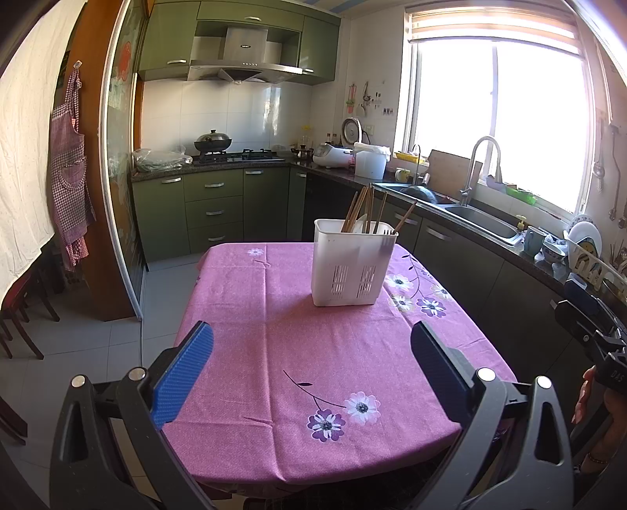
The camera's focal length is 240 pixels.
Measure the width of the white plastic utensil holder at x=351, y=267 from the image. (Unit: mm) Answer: 138 mm
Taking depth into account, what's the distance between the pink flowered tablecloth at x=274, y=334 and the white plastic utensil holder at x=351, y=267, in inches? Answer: 6.9 in
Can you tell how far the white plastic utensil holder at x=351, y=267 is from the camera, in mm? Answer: 422 mm
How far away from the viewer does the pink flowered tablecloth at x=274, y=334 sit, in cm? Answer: 38.9 cm
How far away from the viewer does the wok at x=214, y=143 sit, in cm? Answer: 165.0 cm
